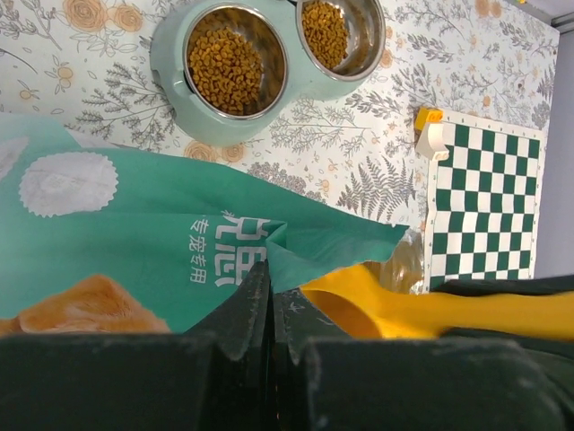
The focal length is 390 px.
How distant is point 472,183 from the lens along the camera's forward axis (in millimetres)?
693

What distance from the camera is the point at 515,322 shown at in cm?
16.7

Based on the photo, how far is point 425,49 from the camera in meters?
0.618

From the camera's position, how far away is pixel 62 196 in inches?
7.91

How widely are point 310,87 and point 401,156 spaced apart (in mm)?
211

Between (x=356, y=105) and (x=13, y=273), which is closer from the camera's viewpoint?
(x=13, y=273)

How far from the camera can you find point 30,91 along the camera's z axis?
0.360m

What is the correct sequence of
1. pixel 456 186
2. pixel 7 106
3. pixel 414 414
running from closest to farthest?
pixel 414 414, pixel 7 106, pixel 456 186

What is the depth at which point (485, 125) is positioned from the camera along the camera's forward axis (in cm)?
70.4

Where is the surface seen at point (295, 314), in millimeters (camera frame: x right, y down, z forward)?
(2, 23, 91)

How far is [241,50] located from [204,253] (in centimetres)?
33.1

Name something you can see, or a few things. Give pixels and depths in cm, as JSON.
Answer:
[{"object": "pet food", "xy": [228, 65], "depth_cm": 42.7}, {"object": "small yellow-and-white block", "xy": [430, 135], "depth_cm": 59.5}, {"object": "teal double feeder", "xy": [181, 90], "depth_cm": 39.2}]

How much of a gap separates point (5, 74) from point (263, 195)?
1.063 ft

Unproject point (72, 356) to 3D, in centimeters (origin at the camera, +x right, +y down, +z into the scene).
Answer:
(-1.8, 1.2, 3.2)

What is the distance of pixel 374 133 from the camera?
0.576 meters

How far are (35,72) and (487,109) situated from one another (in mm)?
696

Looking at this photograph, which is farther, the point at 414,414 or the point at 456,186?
the point at 456,186

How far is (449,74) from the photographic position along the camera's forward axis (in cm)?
64.9
